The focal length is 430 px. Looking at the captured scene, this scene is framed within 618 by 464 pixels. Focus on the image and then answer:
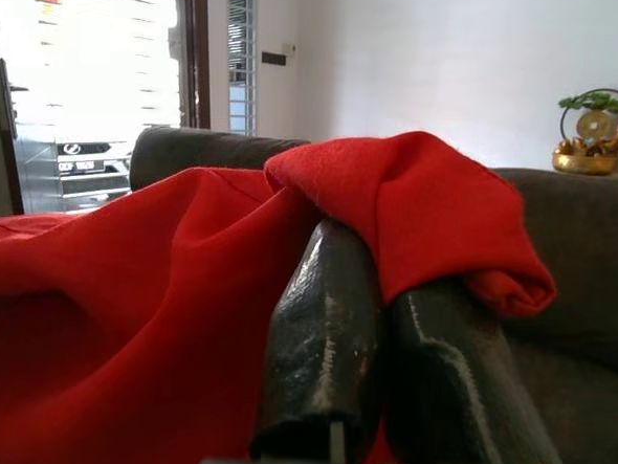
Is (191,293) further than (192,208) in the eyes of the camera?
No

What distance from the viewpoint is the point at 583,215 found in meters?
0.48

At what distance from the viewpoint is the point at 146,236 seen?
0.12 m

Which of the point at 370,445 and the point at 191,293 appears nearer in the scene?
the point at 370,445

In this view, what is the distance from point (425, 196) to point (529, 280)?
20mm

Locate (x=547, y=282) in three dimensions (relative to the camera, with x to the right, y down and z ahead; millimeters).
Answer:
(35, 7, 62)

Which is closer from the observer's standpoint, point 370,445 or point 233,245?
point 370,445

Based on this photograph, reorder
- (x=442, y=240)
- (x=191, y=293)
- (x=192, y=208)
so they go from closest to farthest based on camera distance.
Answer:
(x=442, y=240) → (x=191, y=293) → (x=192, y=208)

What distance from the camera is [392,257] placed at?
0.06 meters

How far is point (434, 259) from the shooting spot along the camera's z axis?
0.06 metres

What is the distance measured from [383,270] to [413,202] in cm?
1.2

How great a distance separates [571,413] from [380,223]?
1.786ft

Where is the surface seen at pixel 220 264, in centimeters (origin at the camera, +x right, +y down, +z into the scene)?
(-1.9, 0.7, 9.2)

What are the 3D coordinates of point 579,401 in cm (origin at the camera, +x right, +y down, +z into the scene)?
(30.8, 19.3, 47.9)

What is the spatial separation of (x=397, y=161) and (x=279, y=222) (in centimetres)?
3.0

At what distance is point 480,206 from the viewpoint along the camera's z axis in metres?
0.07

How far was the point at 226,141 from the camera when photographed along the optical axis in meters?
0.91

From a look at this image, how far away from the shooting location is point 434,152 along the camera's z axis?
0.07 metres

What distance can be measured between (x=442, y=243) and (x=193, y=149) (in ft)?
3.10

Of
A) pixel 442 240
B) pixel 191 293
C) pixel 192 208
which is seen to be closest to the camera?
pixel 442 240

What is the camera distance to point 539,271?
6.1 cm

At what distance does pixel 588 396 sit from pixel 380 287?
1.788 feet

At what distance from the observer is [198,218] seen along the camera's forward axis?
0.11m
